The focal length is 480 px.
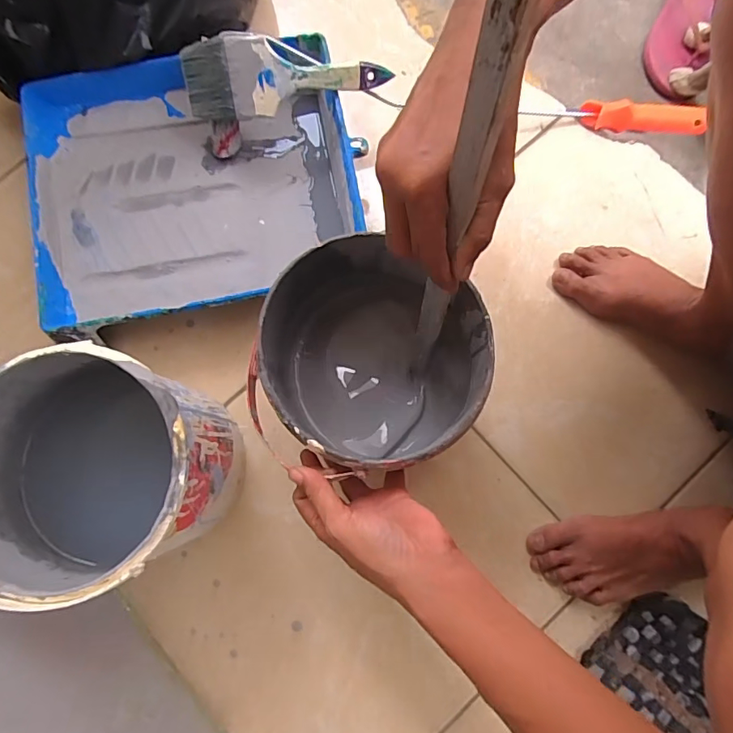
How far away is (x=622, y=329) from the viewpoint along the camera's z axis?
1.766ft

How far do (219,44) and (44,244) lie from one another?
10.70 inches

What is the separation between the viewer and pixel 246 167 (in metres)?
0.571

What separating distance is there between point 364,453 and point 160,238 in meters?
0.335

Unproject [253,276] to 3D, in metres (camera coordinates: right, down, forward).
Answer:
(-0.126, -0.099, 0.534)

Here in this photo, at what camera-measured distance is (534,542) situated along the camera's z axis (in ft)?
1.635

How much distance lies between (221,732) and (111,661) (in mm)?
139

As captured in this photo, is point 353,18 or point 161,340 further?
point 353,18

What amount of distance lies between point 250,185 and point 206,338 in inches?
7.37

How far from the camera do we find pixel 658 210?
0.585 meters

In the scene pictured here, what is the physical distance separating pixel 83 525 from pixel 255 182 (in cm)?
40.3

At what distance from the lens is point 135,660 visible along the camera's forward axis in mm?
464

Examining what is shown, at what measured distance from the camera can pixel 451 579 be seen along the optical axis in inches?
11.44

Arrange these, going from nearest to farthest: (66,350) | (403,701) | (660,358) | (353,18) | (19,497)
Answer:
(66,350)
(19,497)
(403,701)
(660,358)
(353,18)

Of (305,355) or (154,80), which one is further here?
(154,80)

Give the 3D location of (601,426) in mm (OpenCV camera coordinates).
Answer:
(261, 67, 528)

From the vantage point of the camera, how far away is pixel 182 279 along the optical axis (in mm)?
532

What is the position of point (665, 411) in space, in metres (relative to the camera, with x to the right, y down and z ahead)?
(0.333, 0.051, 0.530)

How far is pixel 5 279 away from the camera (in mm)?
571

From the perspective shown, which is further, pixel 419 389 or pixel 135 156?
pixel 135 156

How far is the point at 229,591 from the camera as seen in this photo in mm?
507

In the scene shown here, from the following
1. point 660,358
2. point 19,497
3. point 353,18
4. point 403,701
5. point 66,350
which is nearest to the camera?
point 66,350

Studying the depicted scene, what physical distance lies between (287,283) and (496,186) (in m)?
0.171
